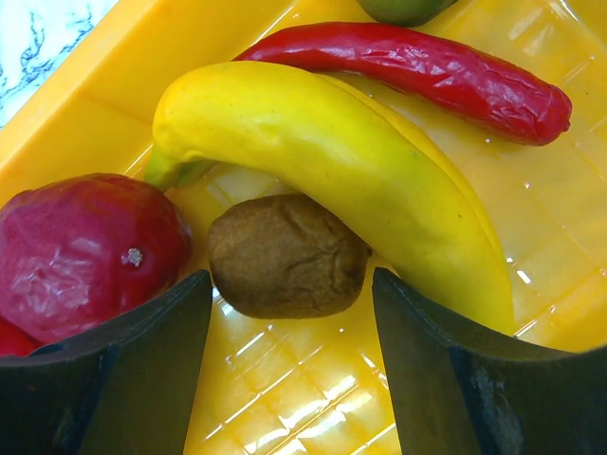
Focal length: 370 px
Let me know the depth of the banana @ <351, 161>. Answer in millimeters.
That's 107 mm.
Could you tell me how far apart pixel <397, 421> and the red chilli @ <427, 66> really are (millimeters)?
Around 127 mm.
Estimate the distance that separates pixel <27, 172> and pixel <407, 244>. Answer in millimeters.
About 140 mm, straight-line.
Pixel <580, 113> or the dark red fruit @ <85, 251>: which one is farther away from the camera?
Pixel <580, 113> is the more distant one.
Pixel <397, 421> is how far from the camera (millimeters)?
Approximately 111 mm.
